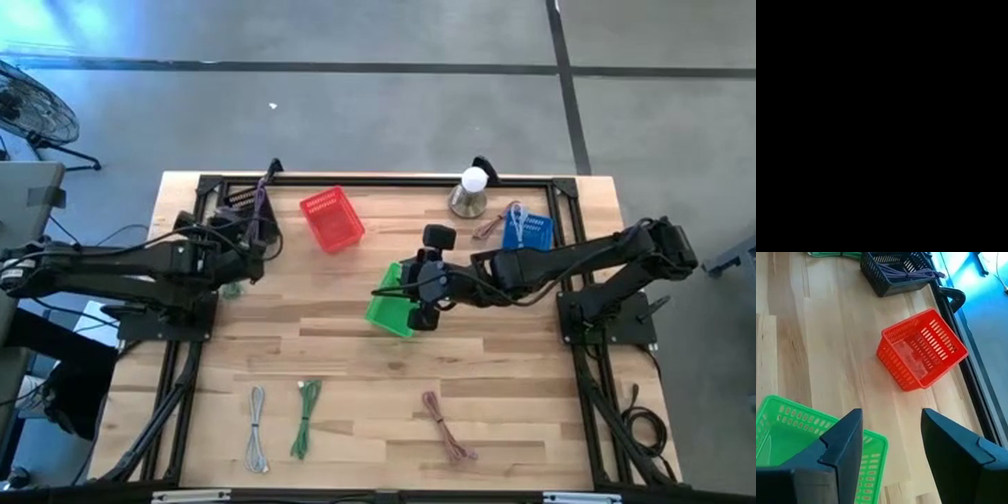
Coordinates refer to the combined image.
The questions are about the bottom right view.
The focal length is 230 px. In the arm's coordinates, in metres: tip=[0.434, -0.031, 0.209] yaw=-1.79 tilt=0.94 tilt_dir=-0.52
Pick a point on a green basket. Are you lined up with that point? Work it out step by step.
Green basket: at (785, 434)
Where the gripper would land if it went straight down: (816, 473)
Error right in the picture ≈ -0.044 m
Error up in the picture ≈ 0.042 m
Picture right, in the arm's axes = (cos(yaw), sin(yaw)) = (cos(-1.79), sin(-1.79)) = (-0.217, -0.976)
Picture up, in the arm's axes = (-sin(yaw), cos(yaw)) = (0.976, -0.217)
Move = error right * picture right + error up * picture up = -0.044 * (-0.217, -0.976) + 0.042 * (0.976, -0.217) = (0.051, 0.034) m
New position = tip + move = (0.434, -0.031) + (0.051, 0.034) = (0.485, 0.003) m
Distance to move = sqrt(0.051^2 + 0.034^2) = 0.061 m
Lined up (within 0.02 m)? 0.061 >= 0.02, so no
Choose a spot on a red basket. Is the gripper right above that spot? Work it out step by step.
Red basket: at (922, 350)
Where the gripper would land if it went straight down: (816, 473)
Error right in the picture ≈ 0.182 m
Error up in the picture ≈ 0.240 m
Picture right, in the arm's axes = (cos(yaw), sin(yaw)) = (cos(-1.79), sin(-1.79)) = (-0.217, -0.976)
Picture up, in the arm's axes = (-sin(yaw), cos(yaw)) = (0.976, -0.217)
Move = error right * picture right + error up * picture up = 0.182 * (-0.217, -0.976) + 0.240 * (0.976, -0.217) = (0.195, -0.230) m
New position = tip + move = (0.434, -0.031) + (0.195, -0.230) = (0.629, -0.261) m
Distance to move = sqrt(0.195^2 + (-0.230)^2) = 0.302 m
Lined up (within 0.02 m)? 0.302 >= 0.02, so no
